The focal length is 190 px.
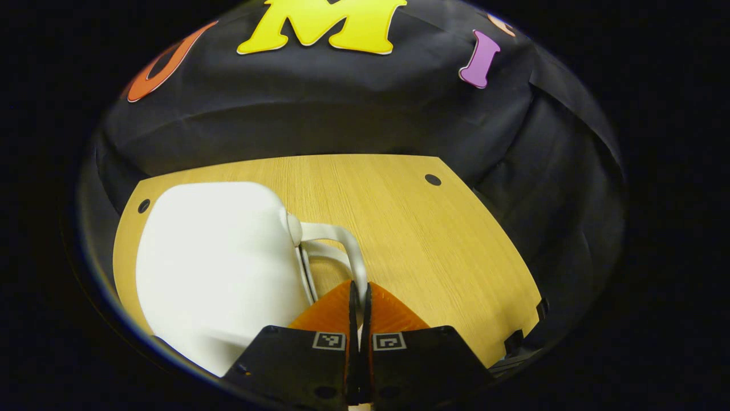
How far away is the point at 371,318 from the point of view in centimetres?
8.7

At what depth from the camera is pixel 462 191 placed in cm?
47.3

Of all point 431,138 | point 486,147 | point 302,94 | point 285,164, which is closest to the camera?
point 302,94

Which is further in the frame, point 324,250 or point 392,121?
point 392,121

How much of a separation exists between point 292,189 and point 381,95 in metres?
0.315

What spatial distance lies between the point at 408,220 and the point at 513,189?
1.998ft

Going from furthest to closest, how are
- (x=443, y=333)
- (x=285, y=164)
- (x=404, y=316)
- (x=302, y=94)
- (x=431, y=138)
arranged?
(x=431, y=138)
(x=285, y=164)
(x=302, y=94)
(x=404, y=316)
(x=443, y=333)

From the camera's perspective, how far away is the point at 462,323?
21.5 centimetres

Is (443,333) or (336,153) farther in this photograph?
(336,153)

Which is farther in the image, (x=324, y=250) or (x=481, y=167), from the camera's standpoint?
(x=481, y=167)

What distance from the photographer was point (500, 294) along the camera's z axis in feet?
0.852

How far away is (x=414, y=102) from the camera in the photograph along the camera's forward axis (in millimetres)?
377

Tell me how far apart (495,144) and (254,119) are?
2.762 ft

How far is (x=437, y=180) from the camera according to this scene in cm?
48.1

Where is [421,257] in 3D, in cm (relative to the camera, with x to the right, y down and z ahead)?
(10.1, 10.0, 29.9)

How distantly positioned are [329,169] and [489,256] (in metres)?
0.445

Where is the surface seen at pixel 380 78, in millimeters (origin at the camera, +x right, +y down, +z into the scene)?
(37, -325, 303)

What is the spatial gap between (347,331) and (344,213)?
275 millimetres

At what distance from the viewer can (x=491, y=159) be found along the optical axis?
24.28 inches

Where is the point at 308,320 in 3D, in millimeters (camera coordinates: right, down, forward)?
(-32, 74, 82)

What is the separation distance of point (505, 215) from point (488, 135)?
1.364ft

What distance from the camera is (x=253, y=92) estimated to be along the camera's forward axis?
0.795 ft

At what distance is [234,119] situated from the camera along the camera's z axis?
0.890ft
